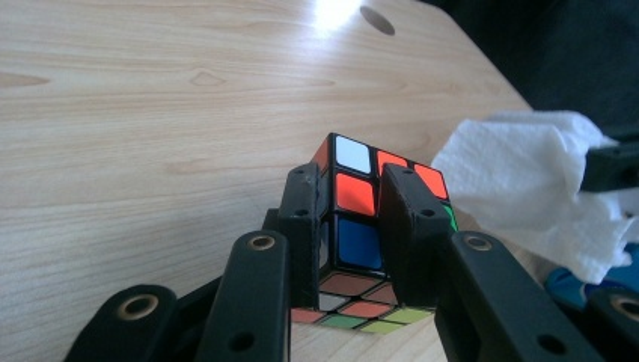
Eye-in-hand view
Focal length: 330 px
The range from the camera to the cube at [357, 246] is nine centimetres.
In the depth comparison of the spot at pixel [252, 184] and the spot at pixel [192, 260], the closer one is the spot at pixel [192, 260].
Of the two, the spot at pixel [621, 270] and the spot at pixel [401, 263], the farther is the spot at pixel [621, 270].
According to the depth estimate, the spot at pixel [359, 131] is twenty-three centimetres from the camera.
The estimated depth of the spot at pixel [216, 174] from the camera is sixteen centimetres.
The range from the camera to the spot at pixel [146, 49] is eighteen centimetres.
